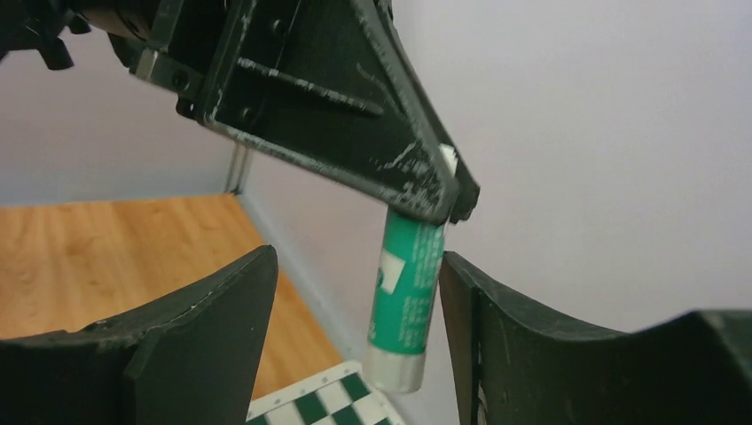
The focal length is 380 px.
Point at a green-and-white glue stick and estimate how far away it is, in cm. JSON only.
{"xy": [413, 238], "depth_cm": 11.0}
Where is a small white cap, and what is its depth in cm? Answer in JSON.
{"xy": [393, 371], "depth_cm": 11.1}
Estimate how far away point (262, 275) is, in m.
0.13
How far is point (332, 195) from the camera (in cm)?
61.0
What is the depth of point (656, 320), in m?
0.32
